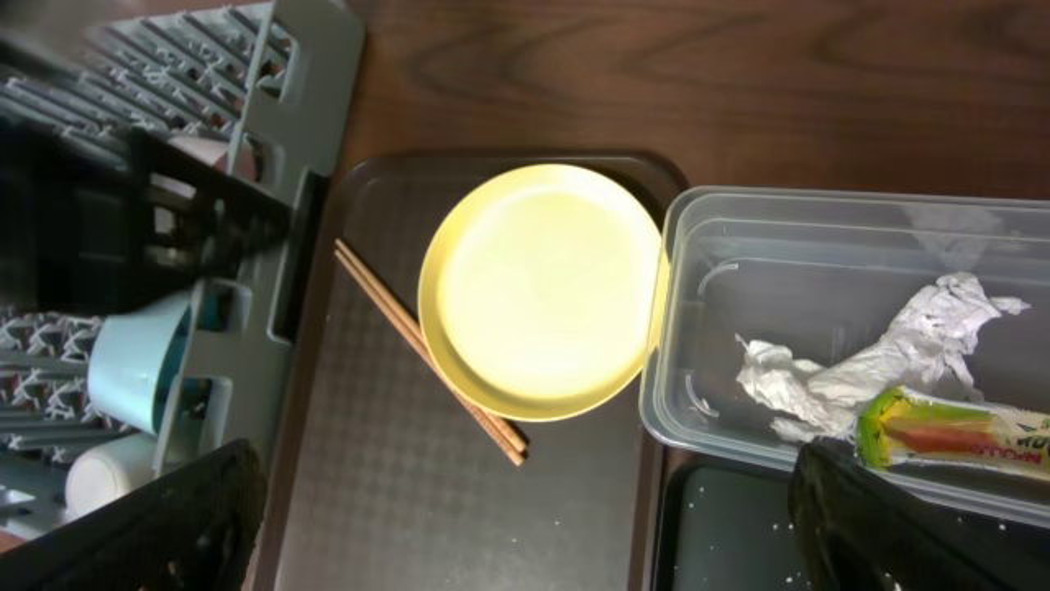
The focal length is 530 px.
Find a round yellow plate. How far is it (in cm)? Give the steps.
Pixel: (537, 279)
Edges: (518, 419), (555, 164)
Size in pixels = sqrt((555 - 518)^2 + (419 - 164)^2) = 258 px
Actual size ≈ 18.9 cm
Depth = focal length * actual size / size in pixels = 530 * 18.9 / 258 = 38.8 cm
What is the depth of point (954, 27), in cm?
34.7
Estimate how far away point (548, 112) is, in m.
0.427
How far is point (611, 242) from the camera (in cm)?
38.8
